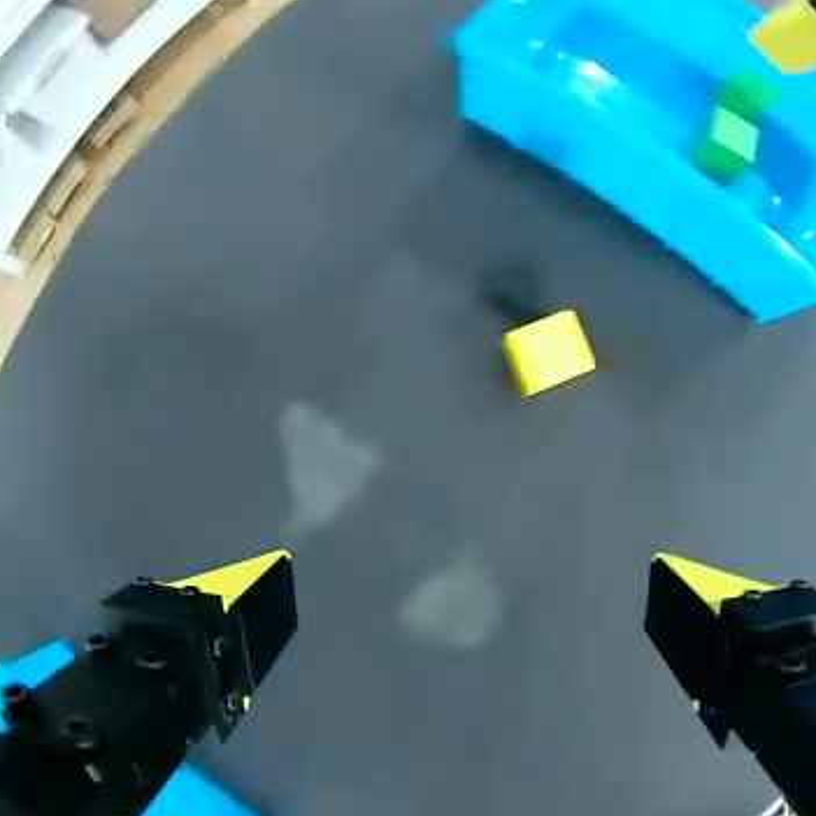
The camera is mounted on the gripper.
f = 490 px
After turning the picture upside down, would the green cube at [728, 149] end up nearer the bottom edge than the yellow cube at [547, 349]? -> yes
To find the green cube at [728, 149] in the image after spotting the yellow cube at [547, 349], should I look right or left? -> right
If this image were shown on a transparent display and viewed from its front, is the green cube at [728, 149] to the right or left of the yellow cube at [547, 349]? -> right
